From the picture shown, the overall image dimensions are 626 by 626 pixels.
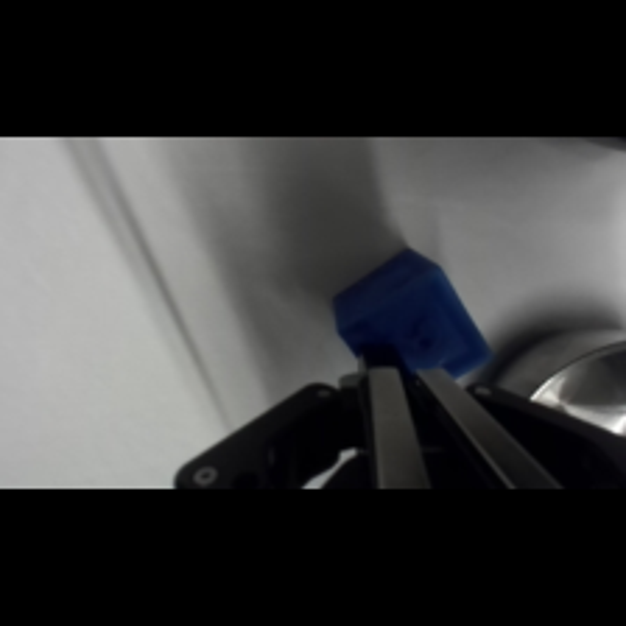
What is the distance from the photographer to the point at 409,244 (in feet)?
0.651

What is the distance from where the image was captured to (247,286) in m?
0.205

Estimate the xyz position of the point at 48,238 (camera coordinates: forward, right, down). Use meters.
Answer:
(0.196, -0.154, -0.046)

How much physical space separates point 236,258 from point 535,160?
0.578 ft

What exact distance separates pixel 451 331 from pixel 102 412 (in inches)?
8.96

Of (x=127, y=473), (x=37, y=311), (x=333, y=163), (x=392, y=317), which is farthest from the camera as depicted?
(x=127, y=473)

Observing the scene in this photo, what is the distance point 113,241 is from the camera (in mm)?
197

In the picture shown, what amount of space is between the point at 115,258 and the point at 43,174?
56 millimetres

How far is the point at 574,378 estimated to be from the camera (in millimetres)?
222

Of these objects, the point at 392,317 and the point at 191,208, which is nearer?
the point at 392,317

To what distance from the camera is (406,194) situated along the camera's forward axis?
19.0 cm

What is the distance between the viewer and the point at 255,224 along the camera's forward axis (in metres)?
0.195

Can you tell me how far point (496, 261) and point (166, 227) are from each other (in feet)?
0.639

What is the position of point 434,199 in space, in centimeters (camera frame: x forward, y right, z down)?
(19.1, 6.8, -6.7)

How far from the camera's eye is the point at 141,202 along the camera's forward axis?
0.191 m

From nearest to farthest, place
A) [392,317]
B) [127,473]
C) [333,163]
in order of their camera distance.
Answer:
[392,317]
[333,163]
[127,473]

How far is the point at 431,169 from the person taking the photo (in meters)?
0.187

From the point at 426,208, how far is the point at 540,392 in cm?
11.7

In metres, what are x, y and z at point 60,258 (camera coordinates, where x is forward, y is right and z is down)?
(0.200, -0.150, -0.035)

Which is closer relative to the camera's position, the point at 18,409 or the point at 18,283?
the point at 18,283

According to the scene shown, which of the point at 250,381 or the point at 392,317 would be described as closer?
the point at 392,317

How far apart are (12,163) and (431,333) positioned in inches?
9.48

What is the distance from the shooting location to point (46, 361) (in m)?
0.218
